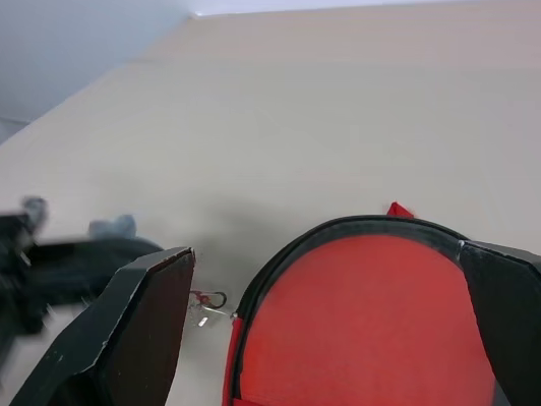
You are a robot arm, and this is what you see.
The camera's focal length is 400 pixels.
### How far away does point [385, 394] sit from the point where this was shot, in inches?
8.3 in

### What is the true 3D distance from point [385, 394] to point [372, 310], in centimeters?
4.9 cm

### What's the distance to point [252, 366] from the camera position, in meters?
0.235 m

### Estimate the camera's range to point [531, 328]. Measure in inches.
2.8 in

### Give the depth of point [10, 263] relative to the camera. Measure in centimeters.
18.1 cm

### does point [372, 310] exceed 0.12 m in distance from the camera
yep

